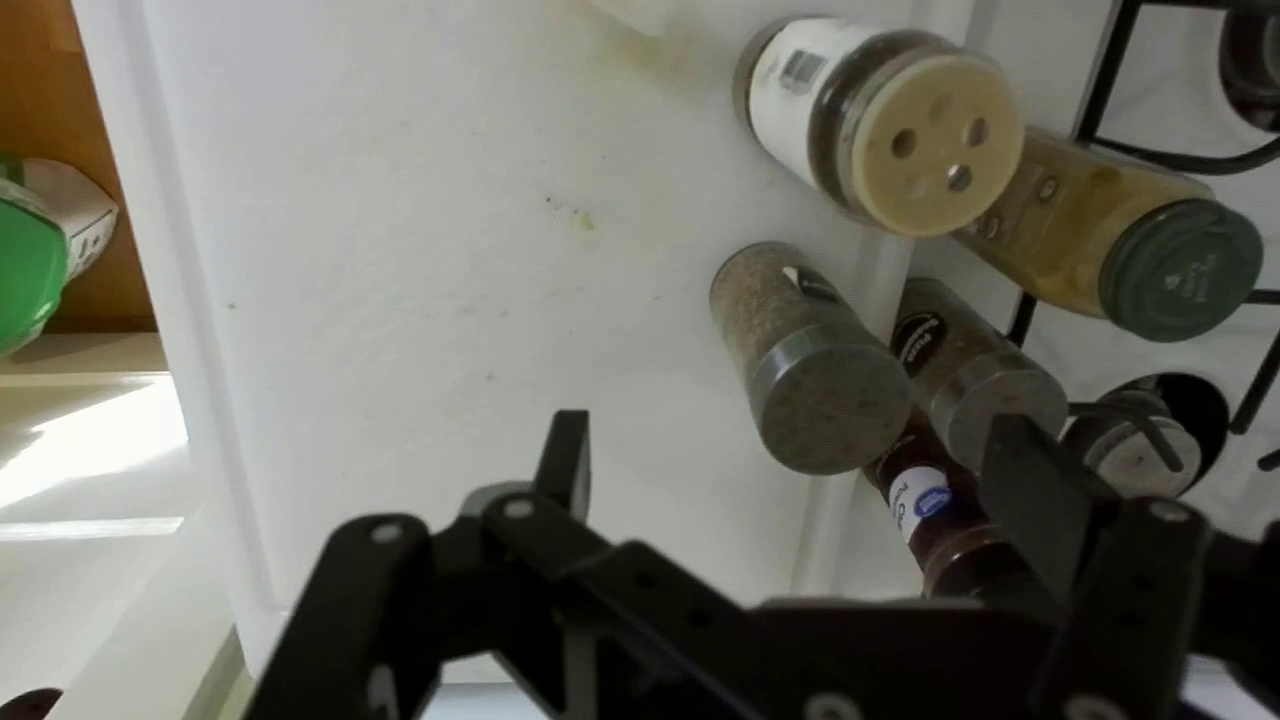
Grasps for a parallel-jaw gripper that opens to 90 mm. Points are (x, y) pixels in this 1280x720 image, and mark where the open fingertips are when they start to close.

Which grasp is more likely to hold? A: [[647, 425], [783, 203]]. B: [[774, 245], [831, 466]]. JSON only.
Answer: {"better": "B", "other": "slips"}

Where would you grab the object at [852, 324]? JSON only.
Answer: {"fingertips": [[717, 413], [904, 311]]}

